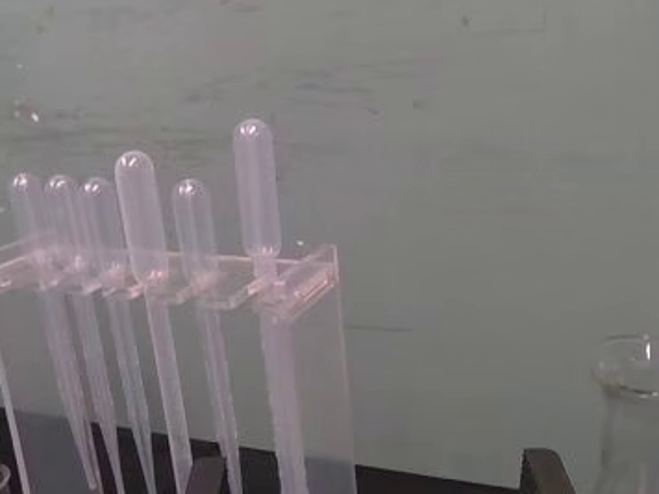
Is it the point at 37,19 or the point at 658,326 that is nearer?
the point at 658,326

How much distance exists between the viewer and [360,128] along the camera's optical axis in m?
0.675

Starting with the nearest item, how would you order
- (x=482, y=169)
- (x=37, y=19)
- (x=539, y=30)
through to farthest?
1. (x=539, y=30)
2. (x=482, y=169)
3. (x=37, y=19)

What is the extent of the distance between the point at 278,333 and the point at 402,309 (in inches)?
17.59

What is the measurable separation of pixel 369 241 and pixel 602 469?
0.454 metres

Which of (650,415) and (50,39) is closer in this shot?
(650,415)

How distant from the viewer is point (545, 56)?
0.589 metres

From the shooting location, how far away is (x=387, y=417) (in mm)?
761

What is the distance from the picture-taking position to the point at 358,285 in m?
0.727

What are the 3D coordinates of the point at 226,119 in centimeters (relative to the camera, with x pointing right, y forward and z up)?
(-10.3, 72.9, 12.9)

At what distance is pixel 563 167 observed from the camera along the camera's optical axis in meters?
0.611

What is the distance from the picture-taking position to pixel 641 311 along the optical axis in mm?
621

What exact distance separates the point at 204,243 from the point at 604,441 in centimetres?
16.3

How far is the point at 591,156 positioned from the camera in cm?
59.9

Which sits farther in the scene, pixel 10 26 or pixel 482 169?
pixel 10 26

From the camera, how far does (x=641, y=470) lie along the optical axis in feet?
0.828

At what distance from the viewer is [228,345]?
76.2 cm

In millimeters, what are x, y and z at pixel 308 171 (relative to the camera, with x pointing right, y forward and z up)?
(-21, 711, 74)

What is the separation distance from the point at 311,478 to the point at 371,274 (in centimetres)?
44.1

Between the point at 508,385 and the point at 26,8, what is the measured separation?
0.639 m

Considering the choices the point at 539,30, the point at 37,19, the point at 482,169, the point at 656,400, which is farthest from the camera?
the point at 37,19

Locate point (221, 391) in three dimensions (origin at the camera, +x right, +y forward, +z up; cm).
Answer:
(-4.3, 29.4, -5.8)

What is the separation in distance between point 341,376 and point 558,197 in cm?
38.3
